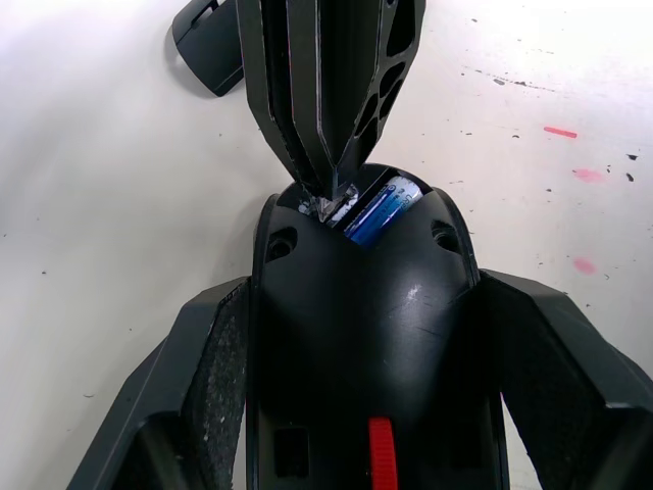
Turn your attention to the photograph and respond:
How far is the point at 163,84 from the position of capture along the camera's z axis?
0.578 feet

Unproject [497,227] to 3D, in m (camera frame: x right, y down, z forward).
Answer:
(0.059, -0.006, 0.137)

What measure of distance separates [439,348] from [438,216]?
3.6cm

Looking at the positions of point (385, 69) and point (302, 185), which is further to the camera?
point (302, 185)

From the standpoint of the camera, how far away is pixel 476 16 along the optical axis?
0.634 ft

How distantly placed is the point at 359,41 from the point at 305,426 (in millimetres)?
71

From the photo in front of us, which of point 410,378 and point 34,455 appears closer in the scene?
point 410,378

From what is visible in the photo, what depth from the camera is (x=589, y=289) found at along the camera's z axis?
125 mm

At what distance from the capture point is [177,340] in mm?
63

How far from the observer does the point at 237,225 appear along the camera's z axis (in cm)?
13.9

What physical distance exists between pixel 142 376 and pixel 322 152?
0.055 metres

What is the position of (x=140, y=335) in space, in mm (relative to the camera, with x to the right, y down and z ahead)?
(-57, 28, 122)

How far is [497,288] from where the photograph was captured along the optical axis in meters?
0.083

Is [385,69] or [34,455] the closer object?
[385,69]

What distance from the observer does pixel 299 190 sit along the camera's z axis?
0.367 ft

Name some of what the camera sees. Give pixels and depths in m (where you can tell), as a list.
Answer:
- battery (381,211): 0.109 m
- mouse cover (207,46)
- receiver (333,209): 0.110 m

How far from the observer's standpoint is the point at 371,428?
0.073 m

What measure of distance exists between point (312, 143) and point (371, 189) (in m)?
0.033
